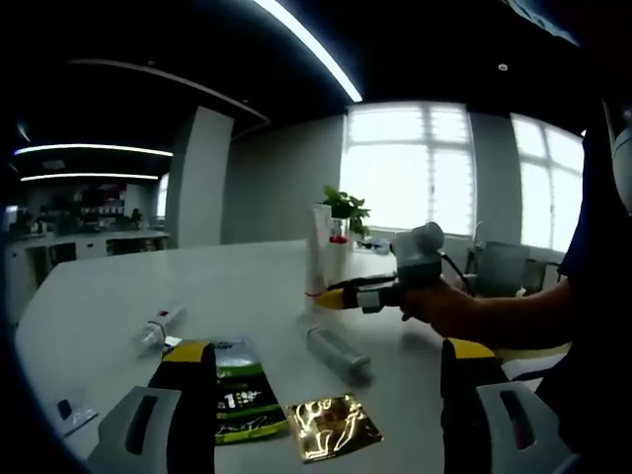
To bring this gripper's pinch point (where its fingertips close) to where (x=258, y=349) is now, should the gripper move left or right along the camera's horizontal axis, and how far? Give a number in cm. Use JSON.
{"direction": "left", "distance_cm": 8.0}

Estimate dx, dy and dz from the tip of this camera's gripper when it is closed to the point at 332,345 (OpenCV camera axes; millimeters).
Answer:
(10, 52, 85)

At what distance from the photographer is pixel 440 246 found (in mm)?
248

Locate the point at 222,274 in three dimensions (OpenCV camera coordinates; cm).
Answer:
(-29.7, 7.0, 55.2)

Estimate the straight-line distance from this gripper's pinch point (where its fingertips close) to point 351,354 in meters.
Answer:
0.093

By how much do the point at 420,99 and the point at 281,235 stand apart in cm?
273.9

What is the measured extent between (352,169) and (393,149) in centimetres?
59.7

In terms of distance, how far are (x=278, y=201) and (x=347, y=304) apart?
282.7cm

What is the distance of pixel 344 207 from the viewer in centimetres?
111.8

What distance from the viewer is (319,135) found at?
8.597 feet

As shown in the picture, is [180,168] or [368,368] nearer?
[368,368]

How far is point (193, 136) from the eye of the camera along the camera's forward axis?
2.056 meters

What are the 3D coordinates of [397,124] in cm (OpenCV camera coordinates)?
(92.0, -159.8, 223.4)

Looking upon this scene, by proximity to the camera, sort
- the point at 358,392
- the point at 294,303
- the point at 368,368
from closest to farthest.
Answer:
the point at 358,392 → the point at 368,368 → the point at 294,303

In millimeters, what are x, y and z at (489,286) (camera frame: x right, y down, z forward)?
(1506, 343, 1478)

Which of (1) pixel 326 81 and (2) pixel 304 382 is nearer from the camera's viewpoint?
(2) pixel 304 382

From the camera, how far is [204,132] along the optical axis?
2.186m

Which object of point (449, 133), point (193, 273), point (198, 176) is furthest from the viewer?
point (198, 176)

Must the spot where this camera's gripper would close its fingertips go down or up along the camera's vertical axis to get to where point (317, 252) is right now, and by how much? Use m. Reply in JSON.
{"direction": "up", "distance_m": 0.046}

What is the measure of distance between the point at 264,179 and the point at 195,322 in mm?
3085

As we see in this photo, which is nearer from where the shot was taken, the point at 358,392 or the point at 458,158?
the point at 358,392

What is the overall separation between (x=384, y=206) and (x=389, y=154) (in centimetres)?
67.6

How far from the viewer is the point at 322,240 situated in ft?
1.150

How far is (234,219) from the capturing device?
3.278 metres

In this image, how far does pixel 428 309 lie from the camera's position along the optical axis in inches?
9.23

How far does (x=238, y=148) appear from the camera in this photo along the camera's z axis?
3281 millimetres

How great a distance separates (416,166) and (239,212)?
273.7cm
